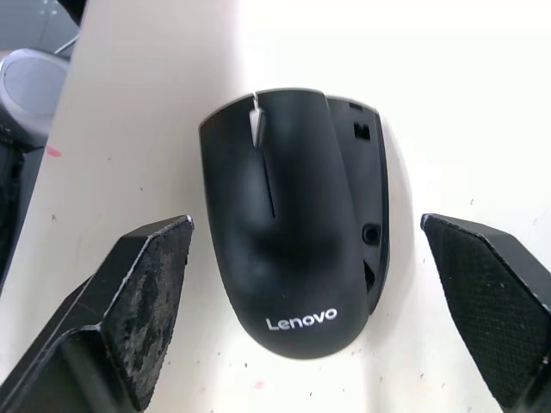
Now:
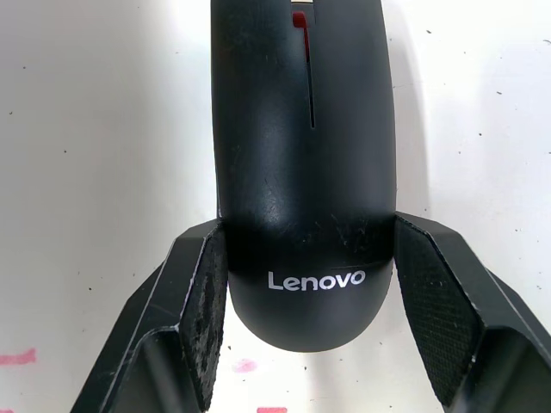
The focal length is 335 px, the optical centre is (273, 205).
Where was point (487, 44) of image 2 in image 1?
[491, 129]
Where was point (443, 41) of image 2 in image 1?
[454, 125]
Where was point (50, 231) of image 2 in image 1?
hidden
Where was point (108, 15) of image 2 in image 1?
[198, 94]
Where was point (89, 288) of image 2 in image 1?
hidden
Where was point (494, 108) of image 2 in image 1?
[500, 179]
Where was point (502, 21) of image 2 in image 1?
[503, 112]
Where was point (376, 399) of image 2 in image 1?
out of view
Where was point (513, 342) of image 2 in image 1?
on the gripper
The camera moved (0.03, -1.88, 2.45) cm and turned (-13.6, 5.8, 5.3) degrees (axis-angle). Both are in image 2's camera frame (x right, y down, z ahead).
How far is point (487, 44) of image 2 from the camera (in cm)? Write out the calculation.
Match in image 1: (491, 129)
Lens distortion: too large to triangulate
Estimated depth ≈ 12.0 cm
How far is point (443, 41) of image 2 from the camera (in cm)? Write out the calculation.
Match in image 1: (454, 125)
Lens distortion: small
With the camera's turn undone = (454, 125) rotated by (13.6, -5.8, -5.3) degrees = (415, 24)
Parallax in x = 415 - 443 = -28 px
Pixels from centre = 415 - 273 = 142 px
Depth = (focal length · move right - pixels from centre · move ahead) / parallax = (335 · 0.03 - 142 · 2.45) / (-28) = (10.05 - 347.9) / (-28) = -337.85 / (-28) = 12.1 cm
